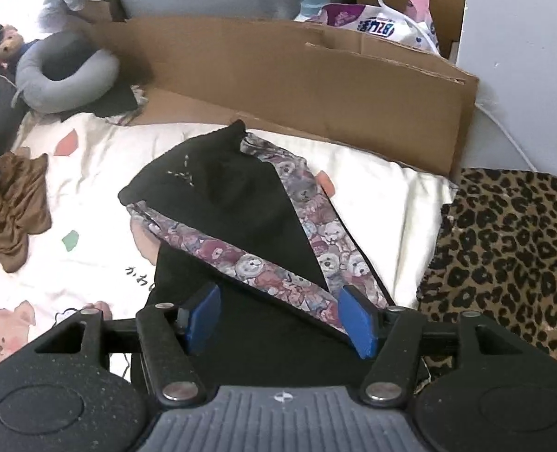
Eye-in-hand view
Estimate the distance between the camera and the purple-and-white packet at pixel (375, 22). 0.438 m, roughly.
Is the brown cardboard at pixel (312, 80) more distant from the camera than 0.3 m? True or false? true
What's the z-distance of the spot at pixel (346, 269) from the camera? 0.465 m.
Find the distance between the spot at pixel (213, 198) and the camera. The spot at pixel (213, 198) sits about 0.554 m away.
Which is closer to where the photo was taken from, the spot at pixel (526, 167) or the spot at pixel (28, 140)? The spot at pixel (526, 167) sits closer.
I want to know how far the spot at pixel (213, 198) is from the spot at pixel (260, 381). It's about 0.296 m.
